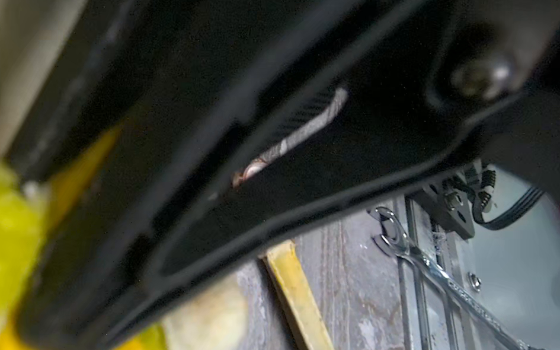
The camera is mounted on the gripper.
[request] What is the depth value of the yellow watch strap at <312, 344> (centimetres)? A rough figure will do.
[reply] Approximately 15 cm
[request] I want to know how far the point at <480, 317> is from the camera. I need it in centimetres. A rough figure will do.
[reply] Approximately 29 cm
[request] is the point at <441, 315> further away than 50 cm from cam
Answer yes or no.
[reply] No
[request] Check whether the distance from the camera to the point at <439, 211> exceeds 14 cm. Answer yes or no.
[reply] Yes
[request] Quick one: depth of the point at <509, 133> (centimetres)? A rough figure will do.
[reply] Approximately 8 cm
